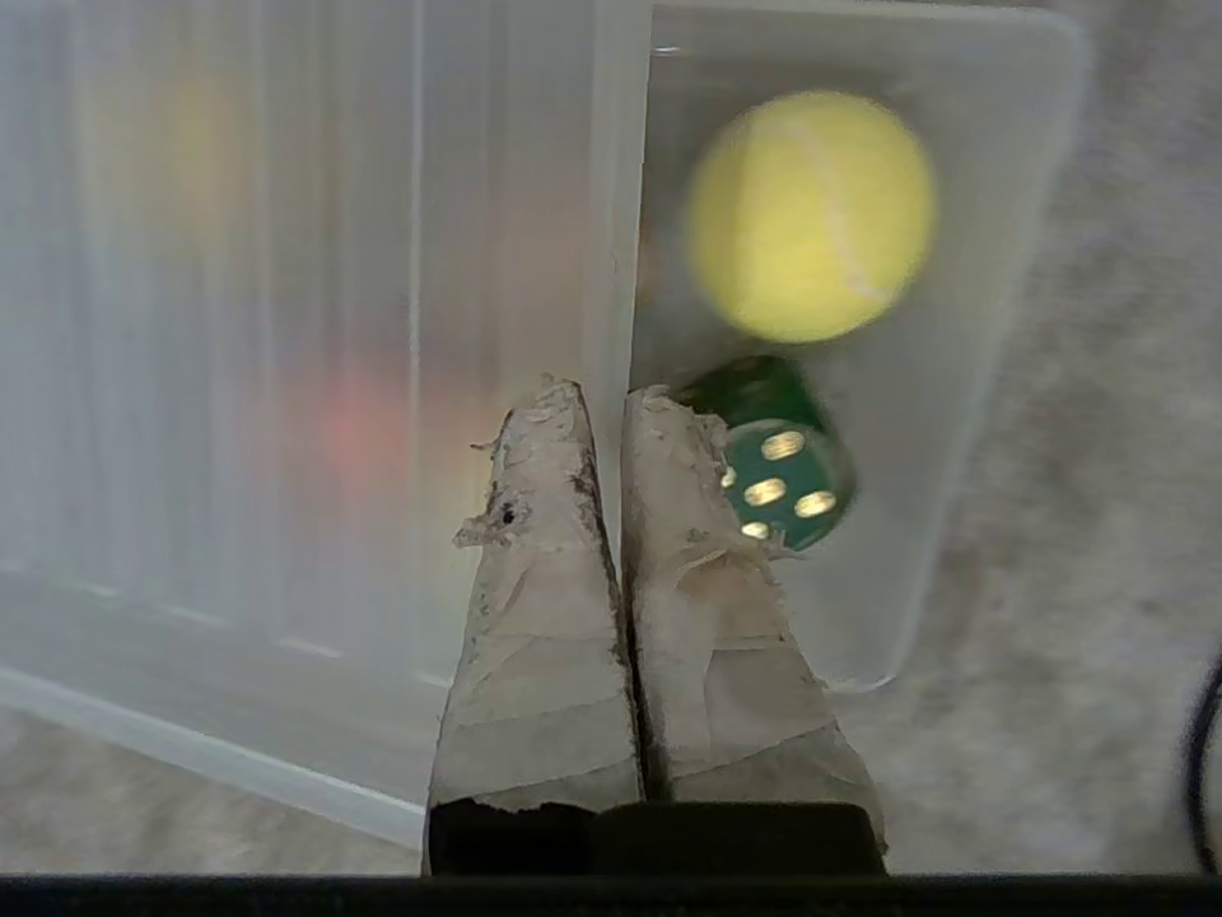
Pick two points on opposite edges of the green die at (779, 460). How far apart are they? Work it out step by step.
Physical size ≈ 6.5 cm
Edge pixels: (733, 359), (818, 542)
Size in the image = √((818 − 733)² + (542 − 359)²) = 202 px
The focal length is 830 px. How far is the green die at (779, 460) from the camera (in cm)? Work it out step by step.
Depth = focal length × physical size / size in the image = 830 × 6.5 / 202 = 26.7 cm
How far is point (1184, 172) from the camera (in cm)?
25.8
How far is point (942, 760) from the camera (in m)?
0.349
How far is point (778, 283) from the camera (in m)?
0.225
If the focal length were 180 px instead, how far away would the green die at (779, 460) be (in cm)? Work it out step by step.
Depth = focal length × physical size / size in the image = 180 × 6.5 / 202 = 5.8 cm
